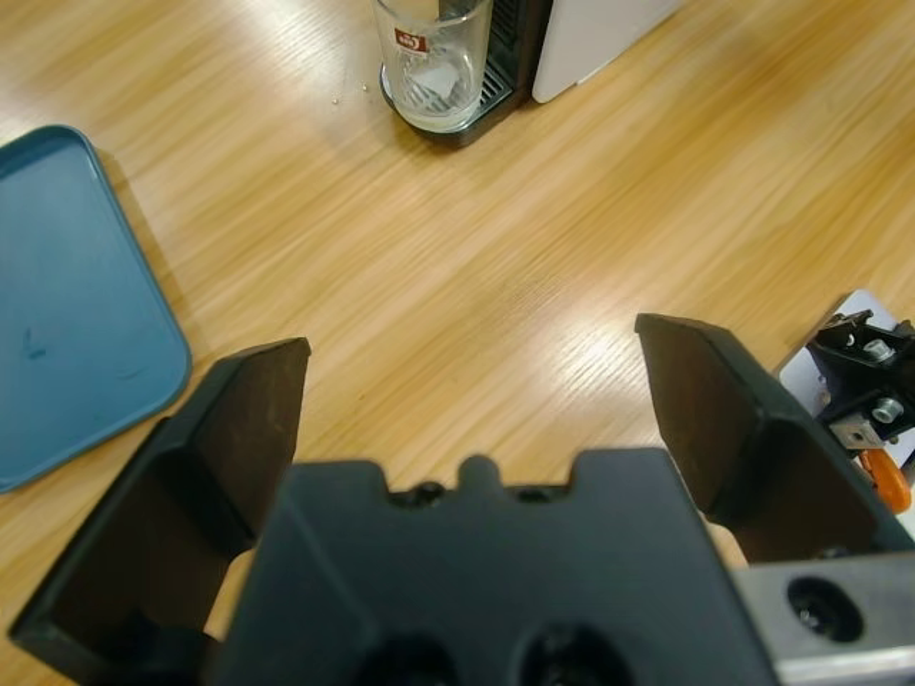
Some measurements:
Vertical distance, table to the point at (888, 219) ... 0.0 inches
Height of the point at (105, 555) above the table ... 9.2 inches
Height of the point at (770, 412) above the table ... 9.0 inches
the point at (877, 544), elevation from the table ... 9.6 inches
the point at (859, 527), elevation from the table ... 9.4 inches
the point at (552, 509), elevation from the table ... 9.7 inches
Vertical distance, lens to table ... 11.8 inches
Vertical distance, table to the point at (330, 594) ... 9.9 inches
